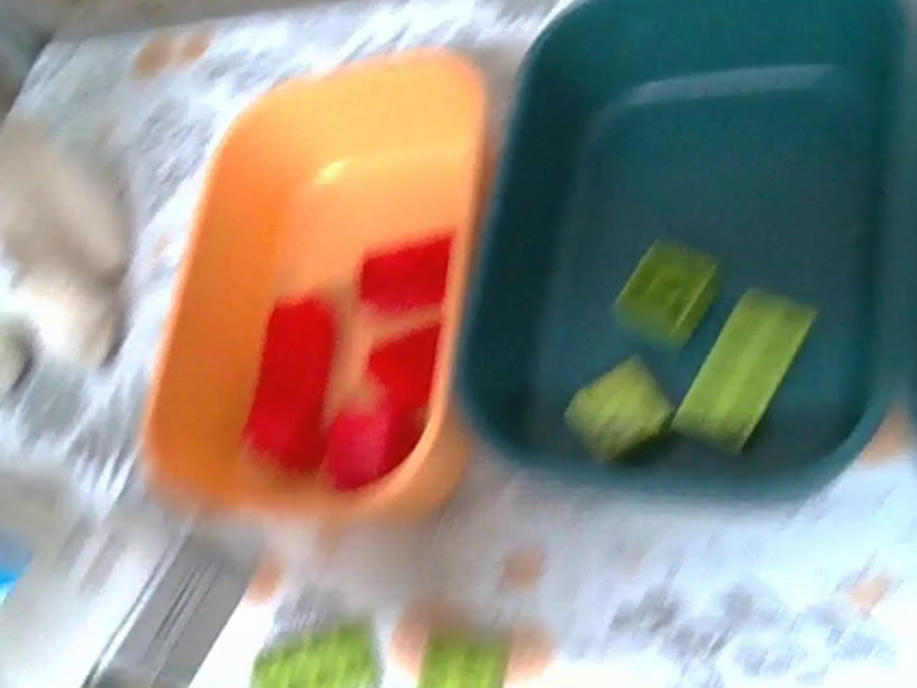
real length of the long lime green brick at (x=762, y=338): 7 cm
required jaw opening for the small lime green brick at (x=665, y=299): 4 cm
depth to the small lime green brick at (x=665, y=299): 37 cm
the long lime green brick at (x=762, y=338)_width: 3 cm
